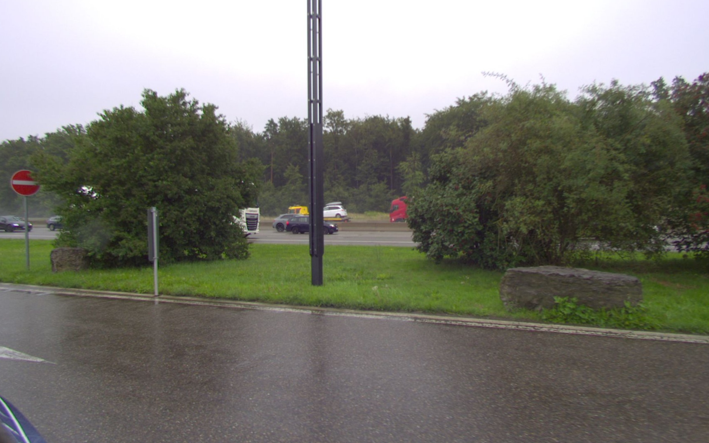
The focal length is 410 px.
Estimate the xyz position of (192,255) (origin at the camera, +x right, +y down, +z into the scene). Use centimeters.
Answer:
(-541, 111, 1356)

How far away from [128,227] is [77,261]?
66.6 inches

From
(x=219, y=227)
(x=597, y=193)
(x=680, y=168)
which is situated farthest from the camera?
(x=219, y=227)

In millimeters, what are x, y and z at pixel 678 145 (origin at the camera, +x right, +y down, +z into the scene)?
(6581, -1502, 8594)

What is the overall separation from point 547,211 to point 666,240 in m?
2.77

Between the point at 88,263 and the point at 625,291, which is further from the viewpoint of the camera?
the point at 88,263

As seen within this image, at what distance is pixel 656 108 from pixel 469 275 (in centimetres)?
549

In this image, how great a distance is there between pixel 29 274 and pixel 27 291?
9.34 ft

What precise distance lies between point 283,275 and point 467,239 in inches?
171

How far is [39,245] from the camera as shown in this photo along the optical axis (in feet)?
78.1

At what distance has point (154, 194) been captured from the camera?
39.4 feet

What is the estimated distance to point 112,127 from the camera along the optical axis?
1117cm

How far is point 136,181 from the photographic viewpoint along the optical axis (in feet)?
38.7

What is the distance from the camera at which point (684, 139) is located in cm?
820

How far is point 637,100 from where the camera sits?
849 centimetres

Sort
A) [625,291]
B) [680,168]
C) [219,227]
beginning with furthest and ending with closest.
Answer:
[219,227] > [680,168] > [625,291]

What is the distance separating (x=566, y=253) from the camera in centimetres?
840

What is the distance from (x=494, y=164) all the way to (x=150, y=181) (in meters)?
9.25

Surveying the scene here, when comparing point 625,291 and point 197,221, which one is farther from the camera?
point 197,221

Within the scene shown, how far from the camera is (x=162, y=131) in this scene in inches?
471

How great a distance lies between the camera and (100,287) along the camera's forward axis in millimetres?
8764

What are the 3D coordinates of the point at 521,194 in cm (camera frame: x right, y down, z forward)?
(364, -57, 912)

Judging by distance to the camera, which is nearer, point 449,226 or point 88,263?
point 449,226
